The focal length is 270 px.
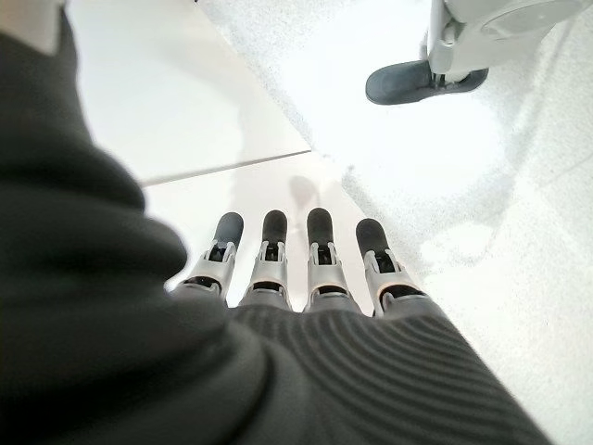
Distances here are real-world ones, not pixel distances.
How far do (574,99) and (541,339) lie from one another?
1.346ft

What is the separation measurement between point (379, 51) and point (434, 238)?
0.34 m

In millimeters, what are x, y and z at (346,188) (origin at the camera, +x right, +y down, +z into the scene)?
(145, -71, 538)

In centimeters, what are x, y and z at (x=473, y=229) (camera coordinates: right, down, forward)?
(35.8, 0.8, 48.5)

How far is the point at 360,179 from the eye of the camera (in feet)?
1.73

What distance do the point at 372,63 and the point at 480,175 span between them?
26.6 cm

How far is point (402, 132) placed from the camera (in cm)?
48.7

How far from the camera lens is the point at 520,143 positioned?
0.43m

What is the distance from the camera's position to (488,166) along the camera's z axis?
1.499 feet

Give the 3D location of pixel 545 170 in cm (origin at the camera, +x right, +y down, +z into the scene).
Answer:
(43.8, -8.8, 43.2)

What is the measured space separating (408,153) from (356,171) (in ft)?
0.30

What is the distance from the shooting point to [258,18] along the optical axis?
0.51 metres

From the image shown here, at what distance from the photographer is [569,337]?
47.2 cm

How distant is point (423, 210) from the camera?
0.50 m

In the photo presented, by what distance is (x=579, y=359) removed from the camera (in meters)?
0.47

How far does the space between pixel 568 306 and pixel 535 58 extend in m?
0.41

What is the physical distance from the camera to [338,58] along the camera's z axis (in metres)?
0.49

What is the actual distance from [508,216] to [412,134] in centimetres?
21.2
